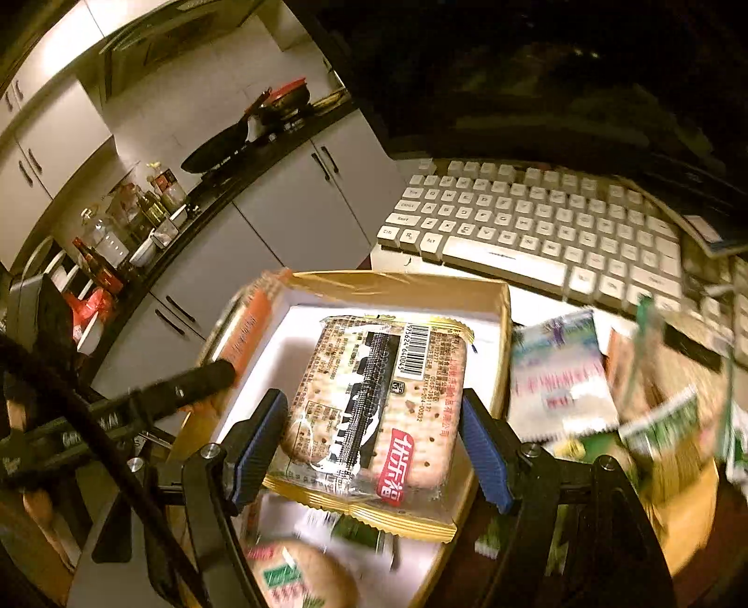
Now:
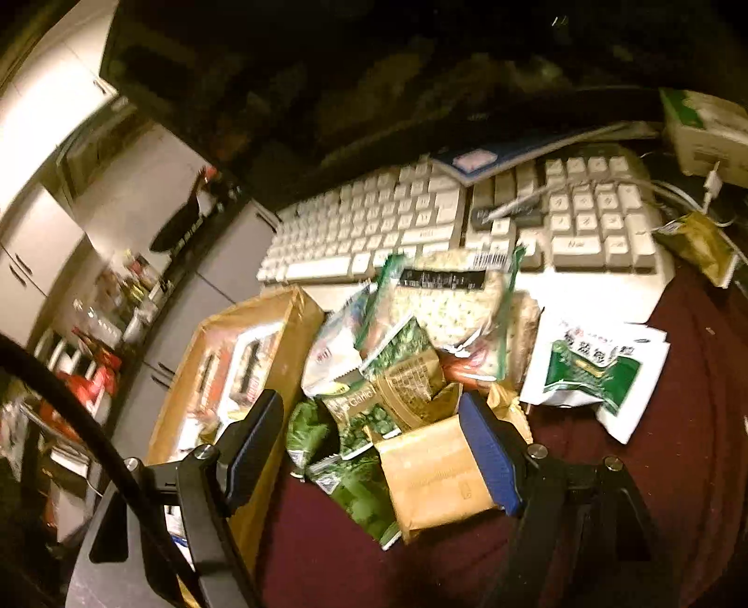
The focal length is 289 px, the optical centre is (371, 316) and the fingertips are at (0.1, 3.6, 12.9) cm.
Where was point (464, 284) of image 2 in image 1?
[709, 363]
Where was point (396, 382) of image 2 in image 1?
[679, 461]
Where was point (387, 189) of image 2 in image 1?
[598, 201]
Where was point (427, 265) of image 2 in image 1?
[680, 327]
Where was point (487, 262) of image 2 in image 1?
[720, 346]
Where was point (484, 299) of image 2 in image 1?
[722, 386]
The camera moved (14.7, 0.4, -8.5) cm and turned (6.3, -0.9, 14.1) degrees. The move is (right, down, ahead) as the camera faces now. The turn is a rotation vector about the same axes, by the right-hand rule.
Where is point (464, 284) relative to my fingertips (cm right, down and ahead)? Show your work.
In image 1: (709, 363)
Lens distortion: too large to triangulate
Estimated depth ≈ 15.4 cm
Right of the camera ≈ 5.2 cm
Down from the camera ≈ -1.8 cm
Offset = (right, down, depth) - fingertips = (5.2, -1.8, 15.4) - (0.1, 3.6, 12.9) = (5.1, -5.4, 2.5) cm
Would the fingertips close on that exact spot? no
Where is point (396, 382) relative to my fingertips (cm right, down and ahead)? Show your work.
In image 1: (679, 461)
Lens distortion: too large to triangulate
Estimated depth ≈ 13.9 cm
Right of the camera = (x - centre x) * depth / focal length = (396 - 371) * 13.9 / 289 = 1.2 cm
Down from the camera = (y - centre y) * depth / focal length = (382 - 316) * 13.9 / 289 = 3.2 cm
Offset = (right, down, depth) - fingertips = (1.2, 3.2, 13.9) - (0.1, 3.6, 12.9) = (1.1, -0.4, 1.0) cm
Would the fingertips close on that exact spot? maybe
